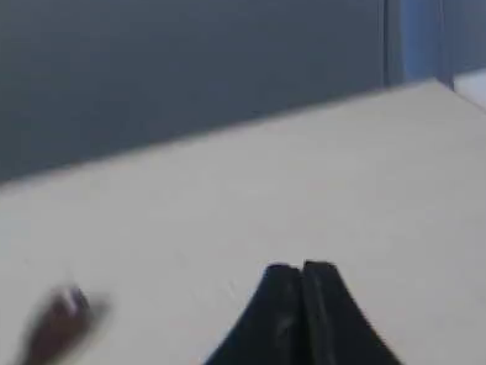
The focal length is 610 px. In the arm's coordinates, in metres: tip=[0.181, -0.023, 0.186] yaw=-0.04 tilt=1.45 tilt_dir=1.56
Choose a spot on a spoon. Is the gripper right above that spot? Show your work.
Spoon: at (49, 338)
Where the gripper would land: below the picture
Gap right in the picture ≈ -0.228 m
Gap up in the picture ≈ 0.243 m
Picture right, in the arm's axes = (cos(yaw), sin(yaw)) = (cos(-0.04), sin(-0.04)) = (0.999, -0.040)
Picture up, in the arm's axes = (-sin(yaw), cos(yaw)) = (0.040, 0.999)
Move = gap right × picture right + gap up × picture up = -0.228 × (0.999, -0.040) + 0.243 × (0.040, 0.999) = (-0.218, 0.252) m
Target = tip + move = (0.181, -0.023) + (-0.218, 0.252) = (-0.037, 0.229) m
Length of the move = √((-0.218)² + 0.252²) = 0.333 m
Lined up (within 0.02 m)? 0.333 ≥ 0.02, so no
